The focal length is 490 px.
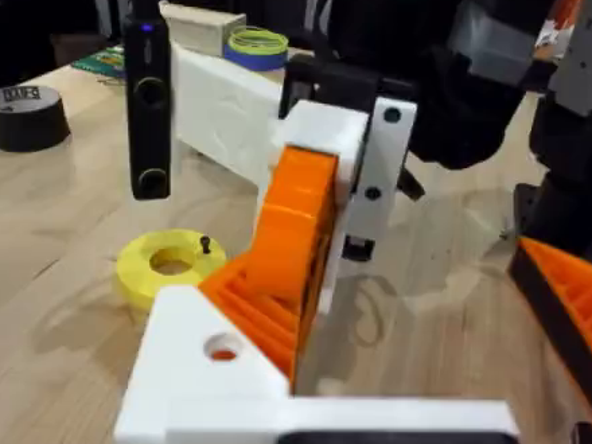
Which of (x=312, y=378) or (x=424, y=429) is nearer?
(x=424, y=429)

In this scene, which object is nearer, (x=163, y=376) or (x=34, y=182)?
(x=163, y=376)

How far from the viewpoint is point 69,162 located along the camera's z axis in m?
0.55

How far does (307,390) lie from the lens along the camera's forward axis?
1.094 feet

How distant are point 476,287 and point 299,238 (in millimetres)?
329

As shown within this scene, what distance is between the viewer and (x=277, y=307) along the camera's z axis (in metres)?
0.16

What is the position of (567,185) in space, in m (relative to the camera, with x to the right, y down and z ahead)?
(0.229, -0.031, 0.420)

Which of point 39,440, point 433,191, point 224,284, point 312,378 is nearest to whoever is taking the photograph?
point 224,284

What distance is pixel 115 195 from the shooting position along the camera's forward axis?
50.7cm

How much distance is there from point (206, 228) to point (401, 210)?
0.21m

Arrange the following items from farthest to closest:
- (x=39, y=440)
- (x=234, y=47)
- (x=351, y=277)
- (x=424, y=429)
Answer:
(x=234, y=47) > (x=351, y=277) > (x=39, y=440) > (x=424, y=429)

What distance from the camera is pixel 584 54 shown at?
1.221 feet

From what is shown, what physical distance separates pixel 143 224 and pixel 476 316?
31.3cm

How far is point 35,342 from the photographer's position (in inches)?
13.57

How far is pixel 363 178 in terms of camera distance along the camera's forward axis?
0.777ft

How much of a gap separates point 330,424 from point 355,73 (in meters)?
0.16

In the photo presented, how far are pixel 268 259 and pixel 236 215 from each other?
0.34 meters

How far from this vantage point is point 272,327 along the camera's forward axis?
0.15m

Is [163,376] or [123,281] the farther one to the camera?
[123,281]

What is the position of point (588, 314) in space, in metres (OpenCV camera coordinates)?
(0.101, 0.032, 0.170)

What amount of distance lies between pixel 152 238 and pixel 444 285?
0.26 m

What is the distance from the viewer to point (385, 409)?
0.369 ft

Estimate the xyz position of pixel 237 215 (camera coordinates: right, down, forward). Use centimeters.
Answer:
(-6.0, -0.6, 49.7)
